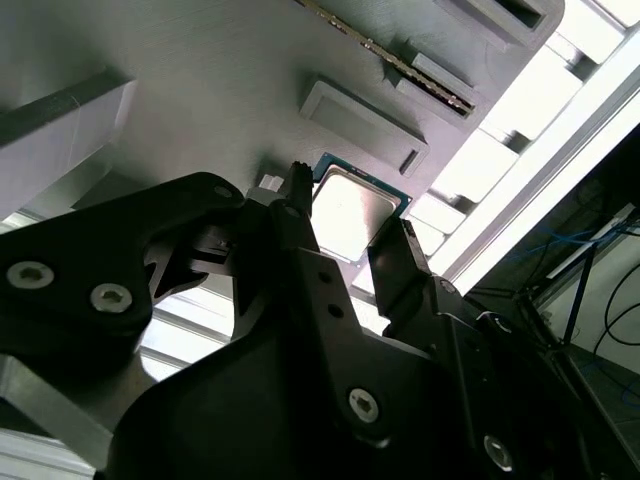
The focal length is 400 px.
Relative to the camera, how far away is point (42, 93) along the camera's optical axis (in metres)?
0.173

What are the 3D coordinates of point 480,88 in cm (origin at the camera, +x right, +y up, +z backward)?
(7.0, 6.5, -17.1)

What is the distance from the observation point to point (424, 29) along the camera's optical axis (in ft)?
0.519

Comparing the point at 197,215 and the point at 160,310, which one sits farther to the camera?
the point at 160,310

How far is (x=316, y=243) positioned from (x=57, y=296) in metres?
0.061

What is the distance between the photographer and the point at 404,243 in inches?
5.64

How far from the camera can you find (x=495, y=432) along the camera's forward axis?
0.071m

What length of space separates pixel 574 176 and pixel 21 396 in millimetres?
233

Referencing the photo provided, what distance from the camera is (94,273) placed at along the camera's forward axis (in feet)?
0.232

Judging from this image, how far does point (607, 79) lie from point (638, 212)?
3.055 feet

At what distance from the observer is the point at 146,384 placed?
0.068 metres

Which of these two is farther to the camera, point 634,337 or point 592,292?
point 634,337

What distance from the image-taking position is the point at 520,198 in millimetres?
209

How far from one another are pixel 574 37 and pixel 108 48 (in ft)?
0.644

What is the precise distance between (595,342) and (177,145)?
1.549m

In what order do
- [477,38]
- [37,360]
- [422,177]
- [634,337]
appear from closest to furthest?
[37,360] < [477,38] < [422,177] < [634,337]

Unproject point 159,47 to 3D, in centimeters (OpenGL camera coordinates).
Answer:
(-6.6, 7.9, -16.3)

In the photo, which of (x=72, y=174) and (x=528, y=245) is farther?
(x=528, y=245)

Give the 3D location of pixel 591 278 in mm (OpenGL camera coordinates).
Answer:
(803, -120, -1154)

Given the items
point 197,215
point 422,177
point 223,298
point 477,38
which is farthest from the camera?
point 223,298

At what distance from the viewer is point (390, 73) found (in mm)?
163

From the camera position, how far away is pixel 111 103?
163 mm

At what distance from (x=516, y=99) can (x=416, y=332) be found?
0.437 feet
